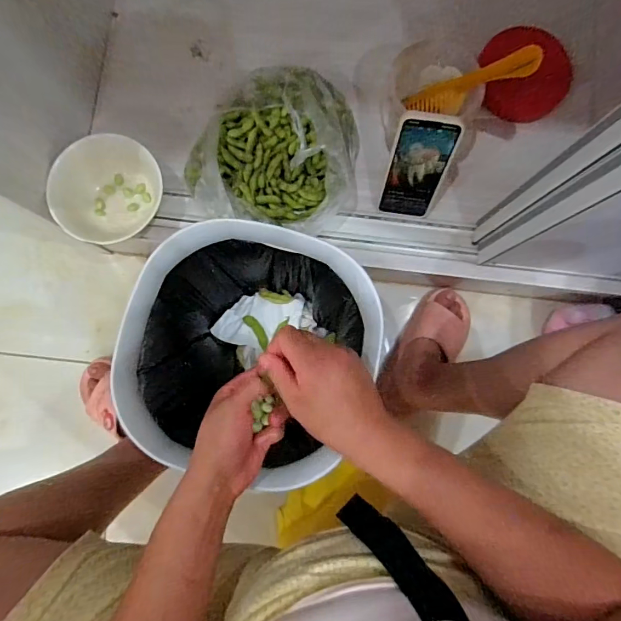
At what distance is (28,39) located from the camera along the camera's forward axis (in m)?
0.510

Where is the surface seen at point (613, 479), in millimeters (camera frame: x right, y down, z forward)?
(240, 134, 325)

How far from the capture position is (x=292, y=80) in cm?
58.5

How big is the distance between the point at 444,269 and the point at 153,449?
46.4 cm

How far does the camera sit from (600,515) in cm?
32.9

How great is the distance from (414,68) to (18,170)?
529 millimetres

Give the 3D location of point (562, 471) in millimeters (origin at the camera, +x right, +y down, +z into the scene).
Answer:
(212, 136, 346)

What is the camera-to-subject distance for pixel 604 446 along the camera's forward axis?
0.330 m

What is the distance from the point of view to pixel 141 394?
0.451 m

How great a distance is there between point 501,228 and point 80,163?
580 millimetres

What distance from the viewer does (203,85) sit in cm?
66.7

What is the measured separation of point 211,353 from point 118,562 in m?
0.256

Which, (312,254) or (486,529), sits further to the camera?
(312,254)

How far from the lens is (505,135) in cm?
64.4

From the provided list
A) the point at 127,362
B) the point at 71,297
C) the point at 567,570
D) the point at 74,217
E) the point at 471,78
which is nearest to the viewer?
the point at 567,570

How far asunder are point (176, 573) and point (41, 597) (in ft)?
0.354

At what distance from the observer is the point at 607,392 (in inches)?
13.34

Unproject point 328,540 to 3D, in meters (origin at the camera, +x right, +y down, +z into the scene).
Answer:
(0.017, 0.210, 0.377)

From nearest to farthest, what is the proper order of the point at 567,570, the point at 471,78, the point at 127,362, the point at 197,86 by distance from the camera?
1. the point at 567,570
2. the point at 127,362
3. the point at 471,78
4. the point at 197,86

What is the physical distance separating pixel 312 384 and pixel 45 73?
0.549 metres

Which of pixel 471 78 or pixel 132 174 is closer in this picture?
pixel 471 78

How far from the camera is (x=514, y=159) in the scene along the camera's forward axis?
0.639m

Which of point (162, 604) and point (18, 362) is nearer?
point (162, 604)
